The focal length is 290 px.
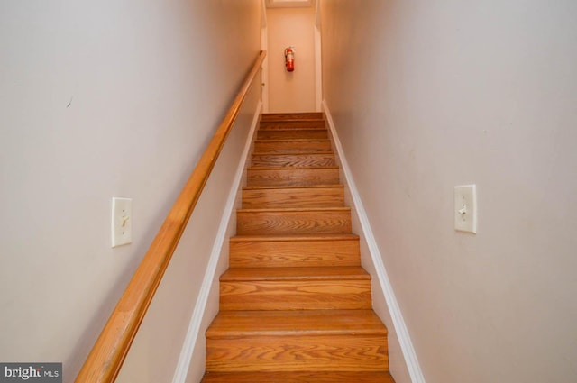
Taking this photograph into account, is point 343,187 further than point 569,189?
Yes

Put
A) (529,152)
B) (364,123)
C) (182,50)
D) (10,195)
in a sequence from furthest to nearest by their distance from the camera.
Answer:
(364,123)
(182,50)
(529,152)
(10,195)

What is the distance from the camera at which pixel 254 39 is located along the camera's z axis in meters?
2.92

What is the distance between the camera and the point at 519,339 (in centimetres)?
56

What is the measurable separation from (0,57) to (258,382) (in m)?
1.17

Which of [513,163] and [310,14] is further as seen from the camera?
[310,14]

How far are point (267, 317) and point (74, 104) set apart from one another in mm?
1104

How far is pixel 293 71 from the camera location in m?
4.30

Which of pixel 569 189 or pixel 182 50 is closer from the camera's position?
pixel 569 189

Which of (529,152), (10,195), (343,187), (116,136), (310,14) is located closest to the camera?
(10,195)

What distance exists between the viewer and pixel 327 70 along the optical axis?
312 centimetres

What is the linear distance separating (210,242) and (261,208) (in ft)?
2.30

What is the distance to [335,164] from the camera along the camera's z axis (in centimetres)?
249

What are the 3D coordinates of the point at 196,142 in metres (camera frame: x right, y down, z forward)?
(-0.37, -0.20, 1.15)

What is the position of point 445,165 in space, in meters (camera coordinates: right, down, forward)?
(0.42, -0.07, 0.77)

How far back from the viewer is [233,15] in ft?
6.26

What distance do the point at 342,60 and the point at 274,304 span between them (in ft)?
6.03

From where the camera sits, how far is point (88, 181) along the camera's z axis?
55 centimetres

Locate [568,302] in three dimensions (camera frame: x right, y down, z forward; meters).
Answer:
(0.45, 0.18, 0.46)

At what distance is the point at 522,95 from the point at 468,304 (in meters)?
0.48

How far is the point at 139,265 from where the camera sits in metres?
0.69

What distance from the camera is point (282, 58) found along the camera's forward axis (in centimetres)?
431

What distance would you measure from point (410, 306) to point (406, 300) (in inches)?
1.6
